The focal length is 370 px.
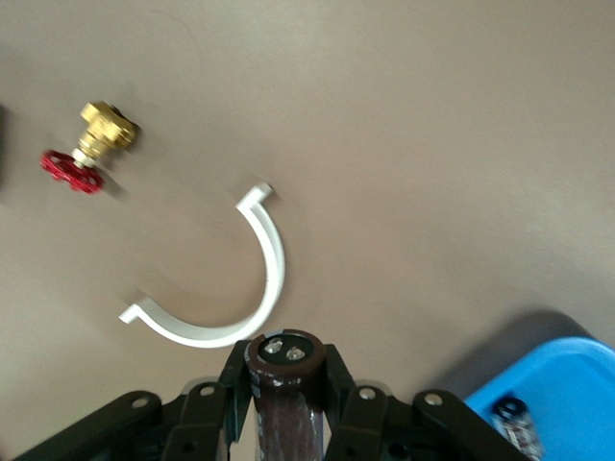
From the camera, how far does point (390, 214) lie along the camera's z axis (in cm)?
30.9

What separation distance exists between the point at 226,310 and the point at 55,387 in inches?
10.18

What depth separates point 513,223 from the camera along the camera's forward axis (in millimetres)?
292

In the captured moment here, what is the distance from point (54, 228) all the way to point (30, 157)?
0.237ft

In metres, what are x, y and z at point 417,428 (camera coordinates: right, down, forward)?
(0.030, 0.054, 0.103)

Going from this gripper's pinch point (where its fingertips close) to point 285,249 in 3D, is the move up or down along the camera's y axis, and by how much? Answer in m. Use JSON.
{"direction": "up", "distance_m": 0.049}

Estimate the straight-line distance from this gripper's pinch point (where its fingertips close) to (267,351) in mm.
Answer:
25

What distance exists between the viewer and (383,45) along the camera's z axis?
27.5cm

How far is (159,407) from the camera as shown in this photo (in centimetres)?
11.1

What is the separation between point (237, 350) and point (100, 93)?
0.292 meters

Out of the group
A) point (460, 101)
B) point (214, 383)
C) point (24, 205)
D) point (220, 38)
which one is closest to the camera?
point (214, 383)

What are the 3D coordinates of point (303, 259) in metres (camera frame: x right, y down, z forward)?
(-0.007, 0.023, 0.334)

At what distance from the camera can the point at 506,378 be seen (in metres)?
0.296

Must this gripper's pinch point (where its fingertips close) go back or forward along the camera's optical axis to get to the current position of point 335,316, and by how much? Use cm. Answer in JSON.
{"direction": "forward", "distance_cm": 18.0}

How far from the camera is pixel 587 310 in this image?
299 millimetres

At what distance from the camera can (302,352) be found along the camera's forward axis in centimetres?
14.5

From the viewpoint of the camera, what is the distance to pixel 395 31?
0.271m

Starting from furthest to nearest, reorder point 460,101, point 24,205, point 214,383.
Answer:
point 24,205, point 460,101, point 214,383

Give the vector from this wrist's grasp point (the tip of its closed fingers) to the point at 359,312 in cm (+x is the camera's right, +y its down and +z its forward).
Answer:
(5.5, 0.9, 17.4)

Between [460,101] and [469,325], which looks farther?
[469,325]

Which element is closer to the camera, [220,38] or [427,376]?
[220,38]

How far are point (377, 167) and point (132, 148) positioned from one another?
0.220 metres

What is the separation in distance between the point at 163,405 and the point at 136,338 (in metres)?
0.318

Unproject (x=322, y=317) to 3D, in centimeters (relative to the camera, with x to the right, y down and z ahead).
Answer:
(1.1, 7.7, 34.7)

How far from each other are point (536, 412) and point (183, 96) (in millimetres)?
418

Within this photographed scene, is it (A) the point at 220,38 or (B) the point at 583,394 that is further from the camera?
(B) the point at 583,394

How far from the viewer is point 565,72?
25.8cm
